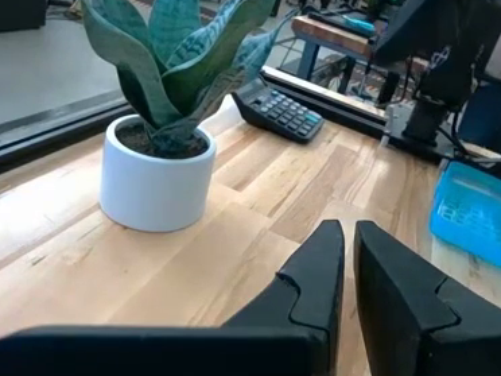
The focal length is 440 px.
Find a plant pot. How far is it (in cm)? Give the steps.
Position in the image: (152, 188)
Edge pixels: (102, 165), (208, 186)
Span in pixels = √((208 − 102)² + (186 − 165)²) = 108 px
Real span ≈ 9.3 cm
Distance = focal length × real span ÷ span in pixels = 440 × 9.3 ÷ 108 = 37.9 cm
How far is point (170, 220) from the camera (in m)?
0.395
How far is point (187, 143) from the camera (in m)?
0.407
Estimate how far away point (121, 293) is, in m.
0.326
